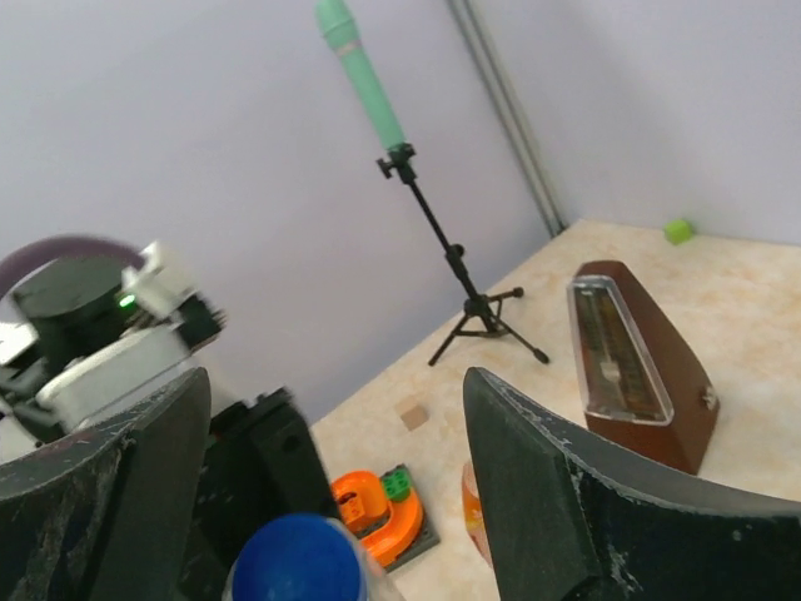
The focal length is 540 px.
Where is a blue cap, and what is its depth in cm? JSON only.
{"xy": [298, 564], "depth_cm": 12.1}
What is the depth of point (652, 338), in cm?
45.4
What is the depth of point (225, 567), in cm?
20.2
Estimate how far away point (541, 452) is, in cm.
9.1
